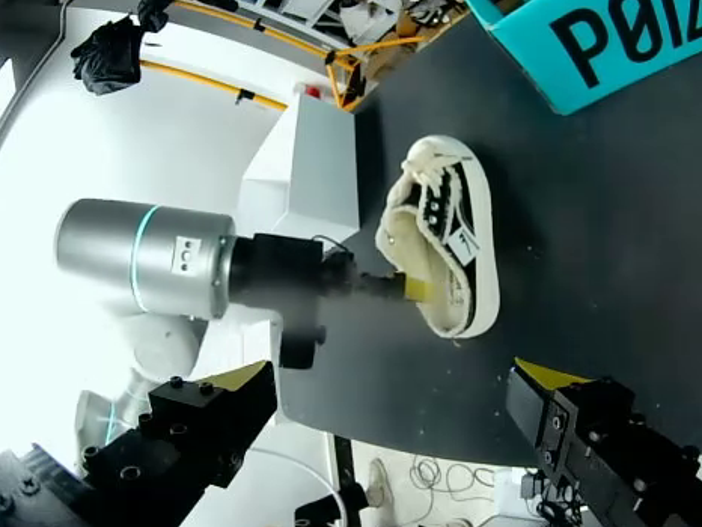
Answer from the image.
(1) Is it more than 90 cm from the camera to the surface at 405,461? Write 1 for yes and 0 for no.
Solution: 1
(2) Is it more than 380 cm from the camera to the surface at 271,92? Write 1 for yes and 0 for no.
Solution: 0
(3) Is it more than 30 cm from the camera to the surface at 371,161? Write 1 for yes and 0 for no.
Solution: 1
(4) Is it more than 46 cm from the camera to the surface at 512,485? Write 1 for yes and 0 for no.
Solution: 1
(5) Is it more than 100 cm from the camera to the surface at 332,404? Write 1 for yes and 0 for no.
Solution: 0
